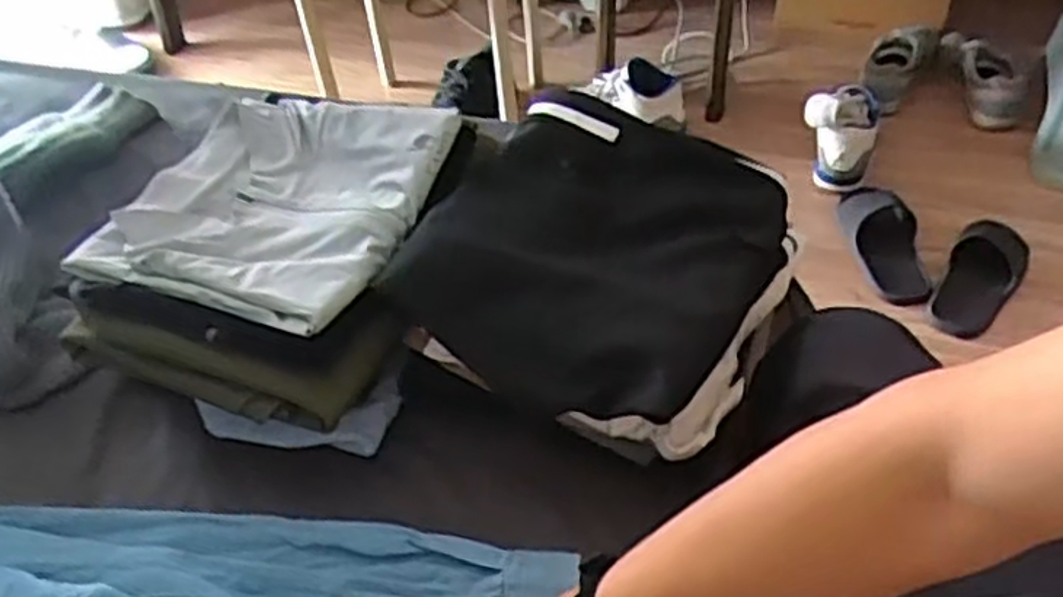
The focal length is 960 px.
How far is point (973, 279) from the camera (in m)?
1.419
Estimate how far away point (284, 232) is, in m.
0.779
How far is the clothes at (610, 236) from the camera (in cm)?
74.3
